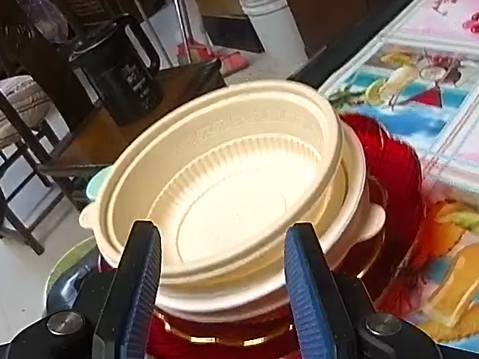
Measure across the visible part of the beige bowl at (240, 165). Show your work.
Real size ≈ 14.1 cm
Edges: (108, 261), (333, 113)
Size in the image = √((333 - 108)² + (261 - 113)²) = 269 px
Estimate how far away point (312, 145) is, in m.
0.26
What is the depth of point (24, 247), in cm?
183.7
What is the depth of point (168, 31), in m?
3.29
